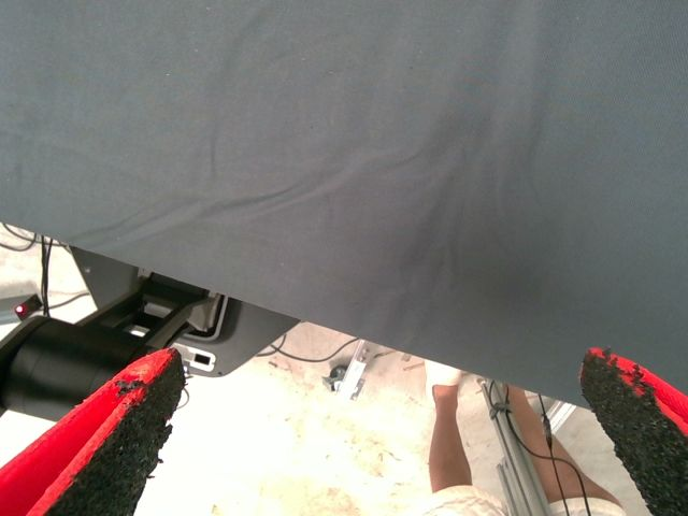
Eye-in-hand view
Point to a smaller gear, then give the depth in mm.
I can't answer that: there isn't a smaller gear in the photo.
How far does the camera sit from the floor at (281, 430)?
Close to 1096 mm.
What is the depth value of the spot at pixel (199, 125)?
Maybe 255 mm.
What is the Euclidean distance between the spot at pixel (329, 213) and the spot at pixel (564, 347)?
They're about 200 mm apart.
